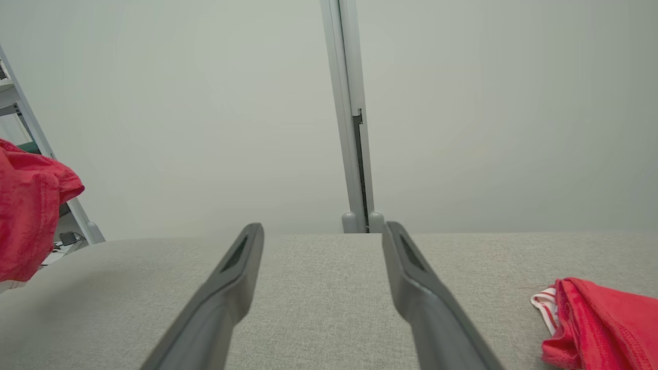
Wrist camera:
the spot at (166, 90) distance to camera	78.1 centimetres
the spot at (337, 131) depth (from camera)	72.6 centimetres
depth of the spot at (498, 293)	28.8 centimetres
depth of the spot at (541, 285)	29.0 centimetres
distance camera to the spot at (106, 188)	97.3 centimetres
the spot at (106, 188) → the spot at (549, 100) length	126.6 centimetres
the spot at (549, 100) depth	60.3 centimetres
